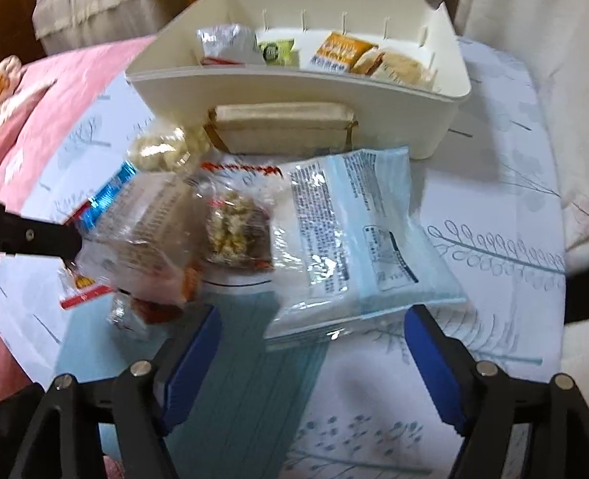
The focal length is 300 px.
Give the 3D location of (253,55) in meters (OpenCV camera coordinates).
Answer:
(-0.048, -0.199, 0.279)

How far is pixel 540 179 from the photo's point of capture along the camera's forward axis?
23.6 centimetres

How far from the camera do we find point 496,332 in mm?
189

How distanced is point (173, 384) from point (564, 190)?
0.356 meters

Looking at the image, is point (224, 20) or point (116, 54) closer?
point (224, 20)

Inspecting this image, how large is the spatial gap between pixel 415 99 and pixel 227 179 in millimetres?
159

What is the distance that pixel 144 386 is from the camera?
0.230 ft

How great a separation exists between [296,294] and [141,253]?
0.363 ft

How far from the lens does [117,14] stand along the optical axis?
3.543 feet

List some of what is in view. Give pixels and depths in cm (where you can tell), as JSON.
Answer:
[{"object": "tan box", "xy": [283, 123], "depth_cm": 22.5}, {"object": "clear printed bun packet", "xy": [143, 244]}, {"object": "nut bar", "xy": [239, 230], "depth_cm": 21.6}, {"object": "pale blue packet", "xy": [351, 235], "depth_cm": 19.1}, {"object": "white bin", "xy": [293, 94], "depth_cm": 21.6}]

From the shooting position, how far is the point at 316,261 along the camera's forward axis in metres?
0.194

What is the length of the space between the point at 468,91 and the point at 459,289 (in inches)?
5.60

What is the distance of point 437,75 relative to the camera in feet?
0.840

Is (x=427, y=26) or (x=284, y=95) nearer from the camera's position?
(x=284, y=95)

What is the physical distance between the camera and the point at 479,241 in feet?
0.720

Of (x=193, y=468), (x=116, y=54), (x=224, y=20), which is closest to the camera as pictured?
(x=193, y=468)

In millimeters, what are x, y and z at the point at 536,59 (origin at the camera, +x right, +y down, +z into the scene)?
(372, -276, 280)

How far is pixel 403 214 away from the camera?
0.217 meters
